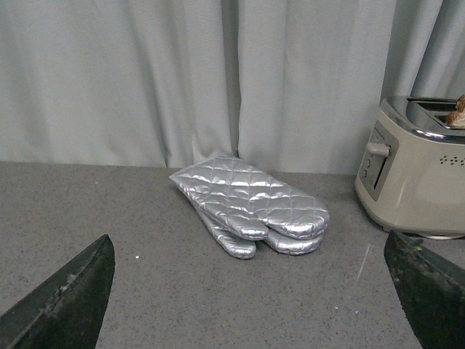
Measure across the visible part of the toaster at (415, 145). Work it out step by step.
Real size ≈ 22.7 cm
Edges: (415, 98), (415, 233)
Size in the image = 233 - 98 = 135 px
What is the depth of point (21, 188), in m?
0.618
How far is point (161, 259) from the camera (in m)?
0.473
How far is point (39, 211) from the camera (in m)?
0.560
